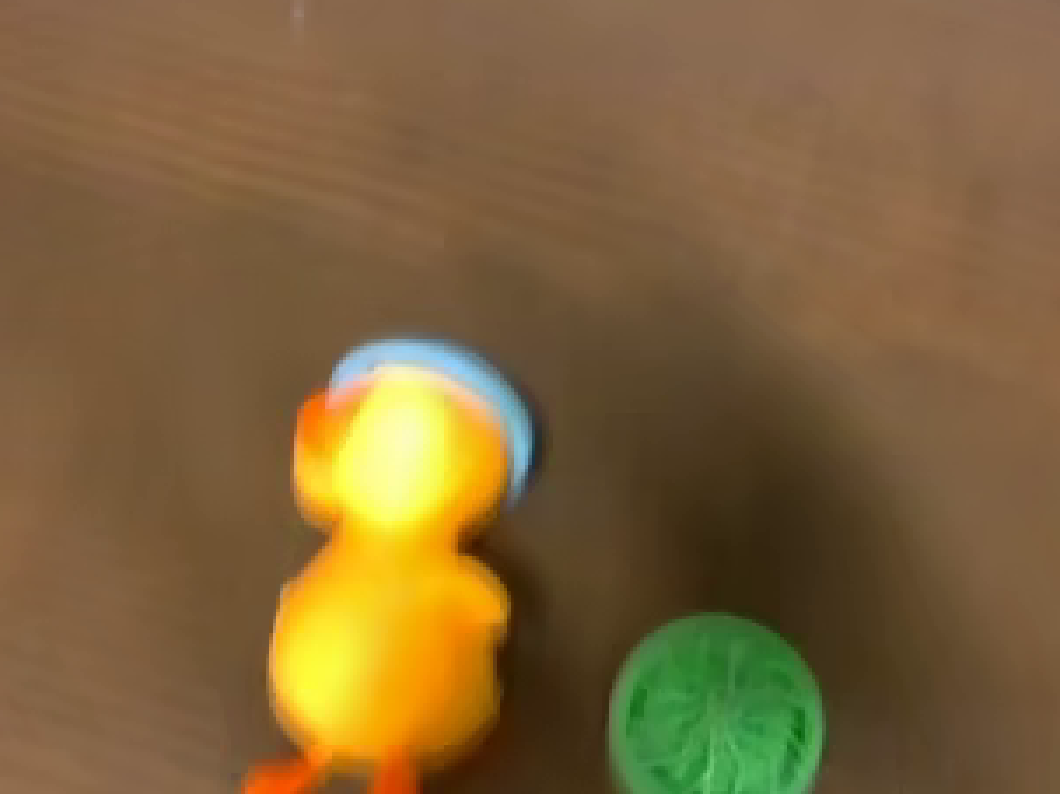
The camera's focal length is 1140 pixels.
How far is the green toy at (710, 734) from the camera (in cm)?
27.3
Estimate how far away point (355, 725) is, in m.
0.251
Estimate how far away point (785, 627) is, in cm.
30.9
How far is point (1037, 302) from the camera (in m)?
0.367
